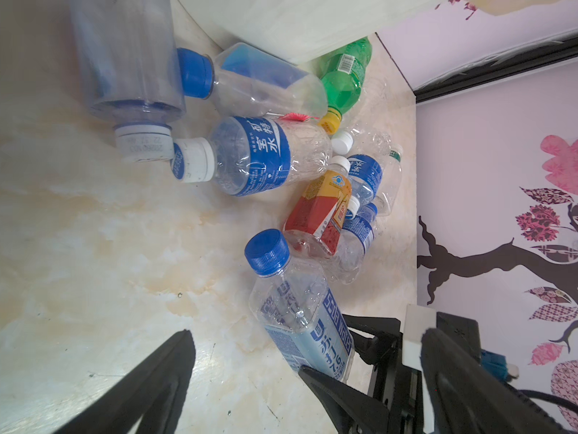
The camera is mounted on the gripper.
Subtracting the camera distance of the green bottle near (346, 62) from that of the blue-labelled bottle near (293, 305), is the result negative or positive?
=> negative
If someone viewed this photo upside down, would the green bottle near (346, 62) look lower than the blue-labelled bottle near (293, 305) to them?
=> yes
Using screen coordinates where y increases downward, is the dy needed to move a cursor from the green bottle near (346, 62) to the blue-labelled bottle near (293, 305) negative or positive?
=> positive
